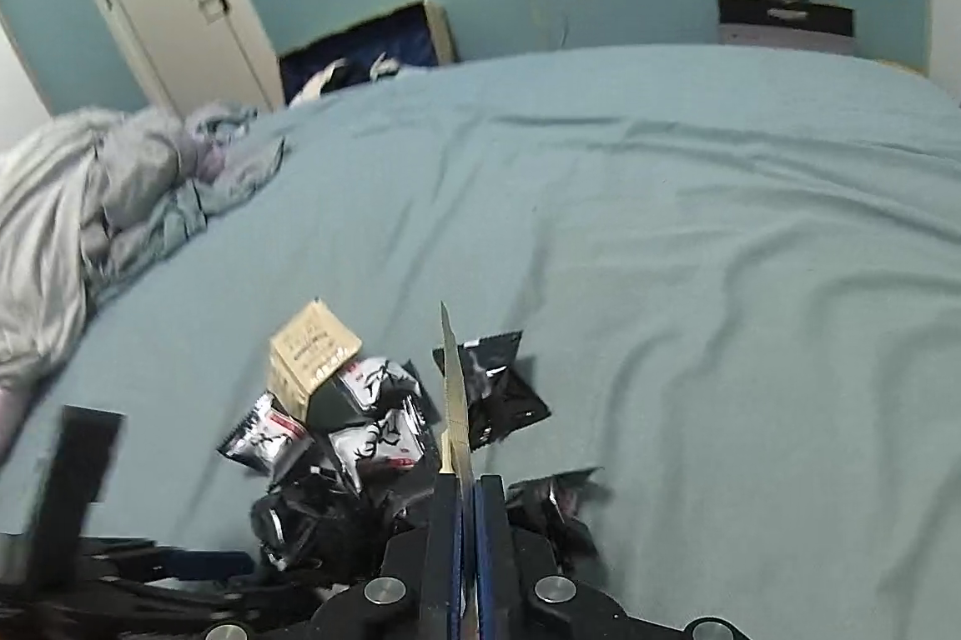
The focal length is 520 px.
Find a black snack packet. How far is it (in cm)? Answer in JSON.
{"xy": [504, 404], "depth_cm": 29.6}
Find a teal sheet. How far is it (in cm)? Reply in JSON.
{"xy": [823, 347], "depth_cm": 26.6}
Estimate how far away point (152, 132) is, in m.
0.67
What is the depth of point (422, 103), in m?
0.70
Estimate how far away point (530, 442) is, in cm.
29.2
